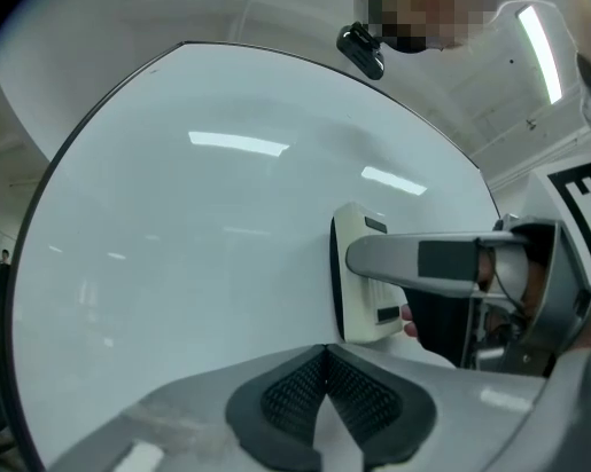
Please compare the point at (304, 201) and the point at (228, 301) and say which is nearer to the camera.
The point at (228, 301)
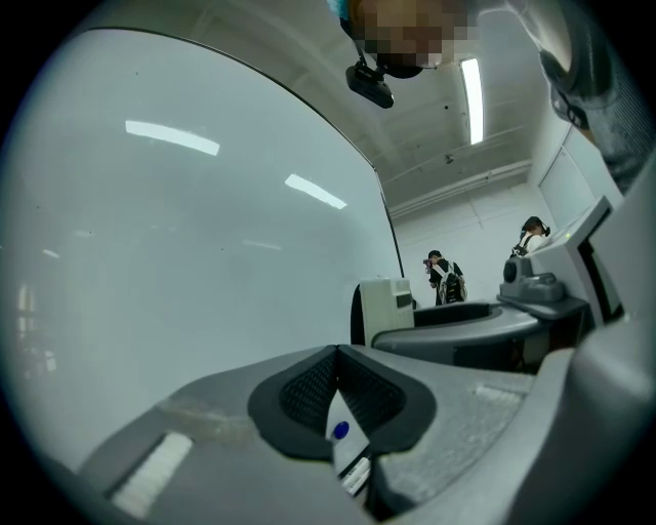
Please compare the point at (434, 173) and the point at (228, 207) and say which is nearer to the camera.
The point at (228, 207)
